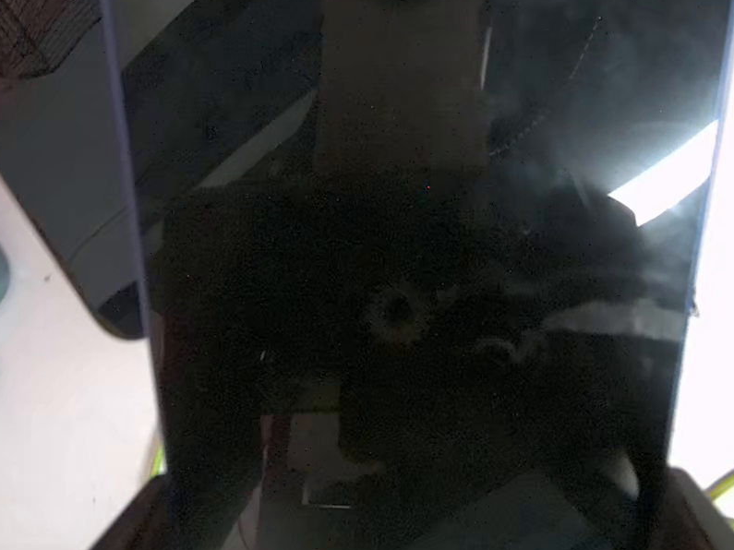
Operator: Distance of the spot at x=535, y=34 relative to the spot at x=547, y=203 (millimetres)? Roughly is fine.
Robot: 20 millimeters
Operator: What is the depth value of the spot at x=11, y=447 (millimetres)? Roughly is fine.
Robot: 205 millimeters
Operator: Estimate the distance between the camera and the spot at x=547, y=203. I need it in millimetres. Roughly is fine.
Robot: 76 millimeters
Operator: Work out which of the spot at x=535, y=34 and the spot at x=294, y=467 is closer to the camera.
Robot: The spot at x=535, y=34
Operator: Between the spot at x=15, y=445 and the spot at x=523, y=391, which is at greater depth?
Robot: The spot at x=15, y=445
Operator: From this vantage point, how far off is the spot at x=675, y=55 (millimetres)? Roughly is fine.
Robot: 68 millimeters
Operator: how far apart the spot at x=15, y=445 and the spot at x=294, y=467
I need it in millimetres. Roughly is fine.
Robot: 148 millimeters
